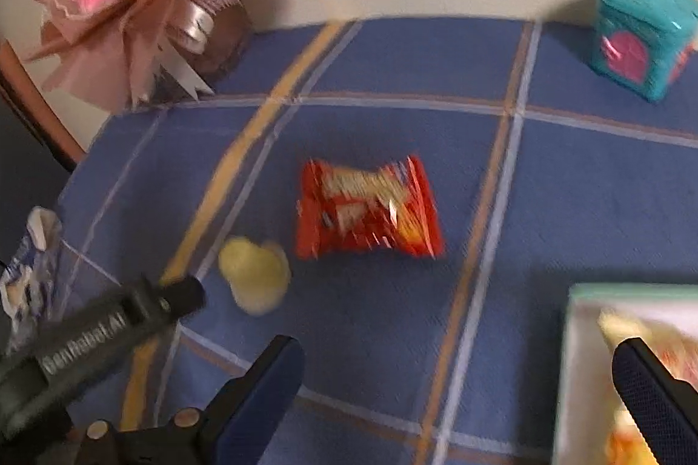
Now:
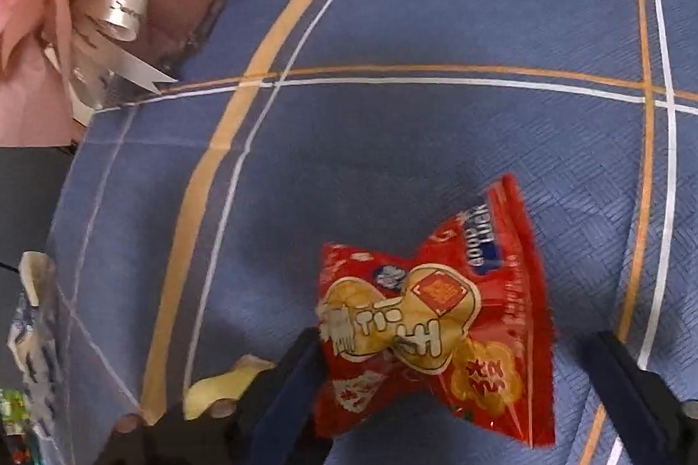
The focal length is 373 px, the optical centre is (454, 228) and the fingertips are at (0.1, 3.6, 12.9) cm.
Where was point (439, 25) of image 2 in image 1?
[396, 73]
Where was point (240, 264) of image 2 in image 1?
[258, 209]
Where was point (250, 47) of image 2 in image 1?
[274, 76]
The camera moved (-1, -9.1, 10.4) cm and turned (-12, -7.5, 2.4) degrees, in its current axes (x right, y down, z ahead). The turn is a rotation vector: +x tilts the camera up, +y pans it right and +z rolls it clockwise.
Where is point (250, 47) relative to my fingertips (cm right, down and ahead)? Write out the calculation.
In image 1: (274, 76)
Lens distortion: noticeable, but triangulation still works here
Without the rotation = (274, 76) rotated by (12, 7.5, -2.4) degrees = (307, -5)
Disparity in x = 307 - 250 = 57 px
Pixels from centre = 307 - 454 = -147 px
Depth = (focal length × move right - pixels from centre × move ahead) / disparity = (373 × (-1) - (-147) × 10.4) / 57 = (-373 - (-1528.8)) / 57 = 1155.8 / 57 = 20.3 cm
Right of the camera ≈ -13.8 cm
Down from the camera ≈ -12.3 cm
Offset = (right, down, depth) - fingertips = (-13.8, -12.3, 20.3) - (0.1, 3.6, 12.9) = (-13.9, -15.9, 7.4) cm
Is that point where the fingertips would close? no
